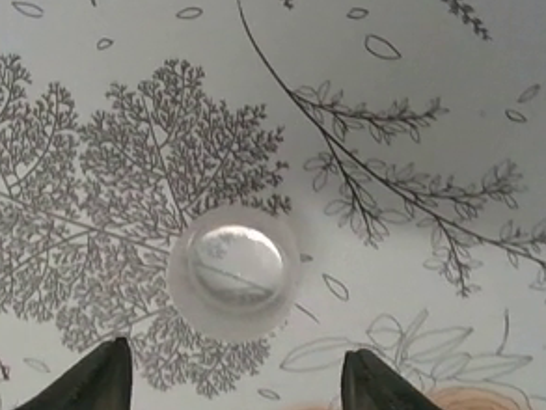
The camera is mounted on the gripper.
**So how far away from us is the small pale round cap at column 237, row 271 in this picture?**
0.187 metres

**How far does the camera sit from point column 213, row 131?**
0.177 metres

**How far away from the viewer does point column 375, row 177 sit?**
0.176 metres

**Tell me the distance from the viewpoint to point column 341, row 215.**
0.180 metres

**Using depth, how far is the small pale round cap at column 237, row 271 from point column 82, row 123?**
0.053 metres

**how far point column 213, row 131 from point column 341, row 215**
0.037 metres

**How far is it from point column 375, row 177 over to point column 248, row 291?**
0.044 metres

